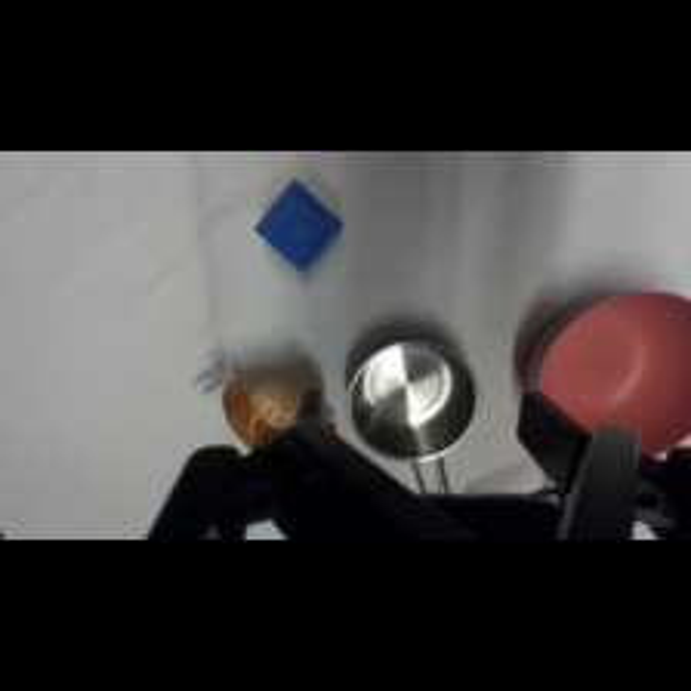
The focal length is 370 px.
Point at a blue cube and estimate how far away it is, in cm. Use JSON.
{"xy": [297, 223], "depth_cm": 32.6}
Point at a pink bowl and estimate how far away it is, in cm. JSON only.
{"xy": [618, 371], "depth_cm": 40.2}
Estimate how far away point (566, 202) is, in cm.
36.1
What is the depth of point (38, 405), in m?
0.434
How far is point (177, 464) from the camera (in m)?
0.453
